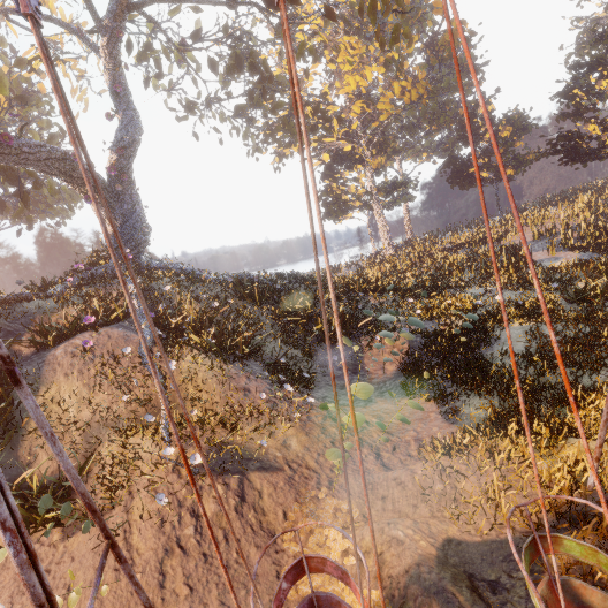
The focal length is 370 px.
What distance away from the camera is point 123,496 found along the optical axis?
22.4 ft

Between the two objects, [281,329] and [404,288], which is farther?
[404,288]

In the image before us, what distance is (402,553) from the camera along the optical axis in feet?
16.2

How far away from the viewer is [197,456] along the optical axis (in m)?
6.93

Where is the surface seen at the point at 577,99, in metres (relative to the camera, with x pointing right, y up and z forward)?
(17.82, 13.19, 24.33)

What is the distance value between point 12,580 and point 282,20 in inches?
360

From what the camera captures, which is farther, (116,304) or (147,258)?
(147,258)

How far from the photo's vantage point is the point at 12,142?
12.6 meters

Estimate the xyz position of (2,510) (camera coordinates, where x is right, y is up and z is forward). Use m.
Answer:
(-1.88, -1.30, 2.28)

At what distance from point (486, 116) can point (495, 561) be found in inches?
220

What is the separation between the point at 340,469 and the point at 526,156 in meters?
35.7

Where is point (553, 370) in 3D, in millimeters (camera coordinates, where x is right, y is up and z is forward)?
(6797, -1831, 9764)

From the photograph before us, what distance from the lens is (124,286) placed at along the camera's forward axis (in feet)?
7.29

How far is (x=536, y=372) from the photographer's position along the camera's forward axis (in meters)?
9.95

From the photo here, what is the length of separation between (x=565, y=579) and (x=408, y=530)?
202 centimetres

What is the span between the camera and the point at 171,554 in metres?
5.98

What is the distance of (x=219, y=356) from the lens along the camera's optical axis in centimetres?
961

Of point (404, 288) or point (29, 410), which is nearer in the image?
point (29, 410)

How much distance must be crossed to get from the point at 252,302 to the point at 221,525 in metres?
8.88

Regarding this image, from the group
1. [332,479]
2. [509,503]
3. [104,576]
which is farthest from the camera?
[332,479]

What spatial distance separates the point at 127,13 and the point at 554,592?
22802 mm

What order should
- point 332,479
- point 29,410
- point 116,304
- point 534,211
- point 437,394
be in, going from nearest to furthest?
point 29,410 → point 332,479 → point 437,394 → point 116,304 → point 534,211

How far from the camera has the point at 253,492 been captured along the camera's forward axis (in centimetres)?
684
